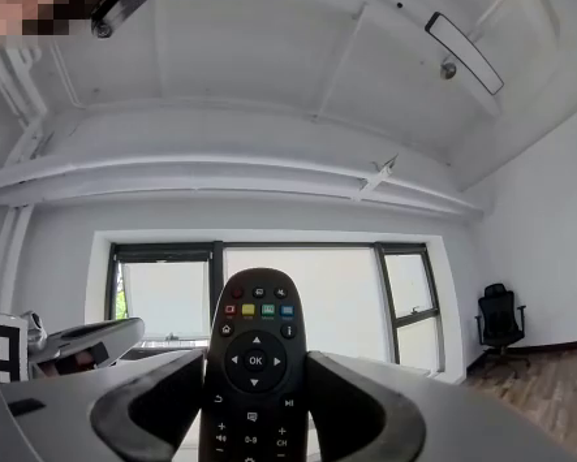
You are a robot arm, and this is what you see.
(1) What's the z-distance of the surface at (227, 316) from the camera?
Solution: 10.0 cm
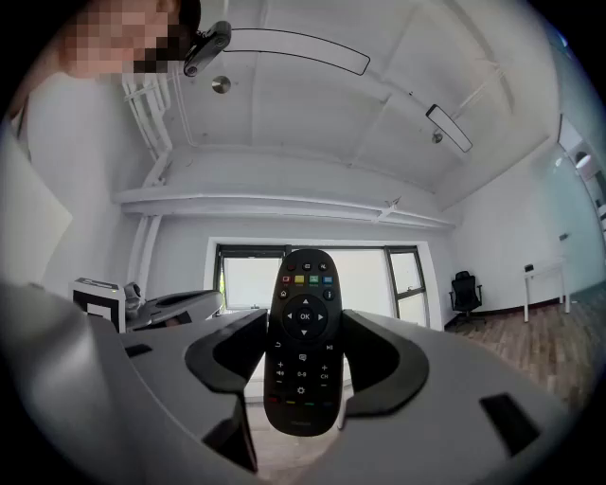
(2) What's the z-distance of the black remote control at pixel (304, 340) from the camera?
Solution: 9.2 cm
